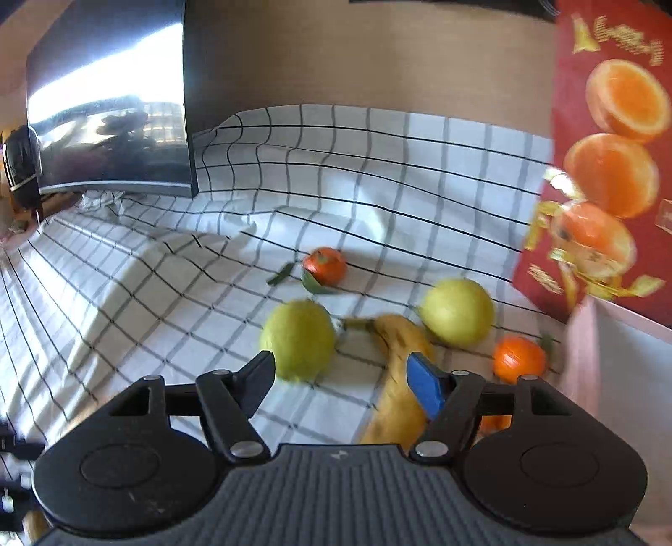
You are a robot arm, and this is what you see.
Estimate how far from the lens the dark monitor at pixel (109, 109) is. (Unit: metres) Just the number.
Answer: 0.307
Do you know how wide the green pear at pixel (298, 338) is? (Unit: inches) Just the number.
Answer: 2.2
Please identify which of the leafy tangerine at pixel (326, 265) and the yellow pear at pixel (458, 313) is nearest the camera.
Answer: yellow pear
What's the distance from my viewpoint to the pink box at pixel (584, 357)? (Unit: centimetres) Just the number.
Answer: 18.6
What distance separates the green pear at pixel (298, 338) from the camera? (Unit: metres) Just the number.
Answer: 0.214
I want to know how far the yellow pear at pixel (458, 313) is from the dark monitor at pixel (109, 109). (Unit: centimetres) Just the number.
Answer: 51.2
